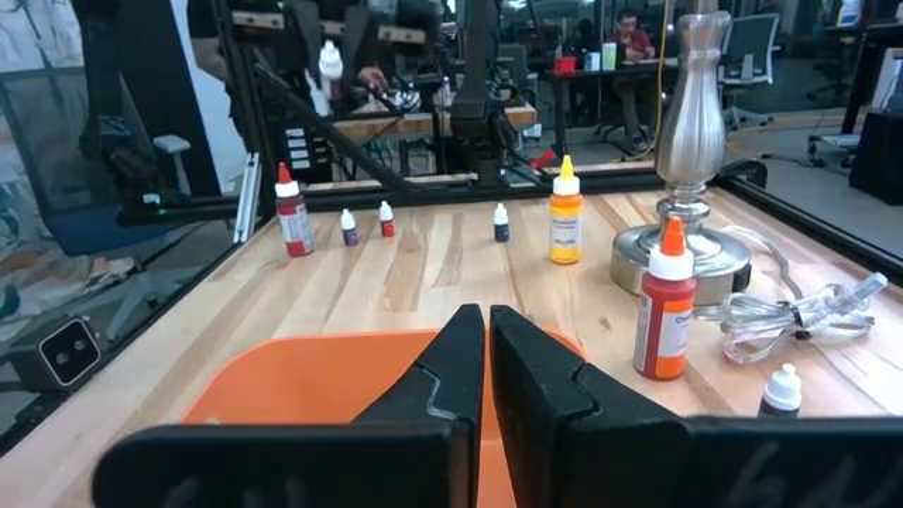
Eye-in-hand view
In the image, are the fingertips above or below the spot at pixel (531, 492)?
above
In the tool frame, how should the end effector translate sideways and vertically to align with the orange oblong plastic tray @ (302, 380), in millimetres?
left: 101 mm, down: 117 mm
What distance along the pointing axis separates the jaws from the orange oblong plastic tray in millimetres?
140 mm
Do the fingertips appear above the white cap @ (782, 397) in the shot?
yes
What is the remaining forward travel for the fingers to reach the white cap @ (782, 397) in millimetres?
126 mm
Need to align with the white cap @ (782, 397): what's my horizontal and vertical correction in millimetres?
right: 186 mm, down: 119 mm
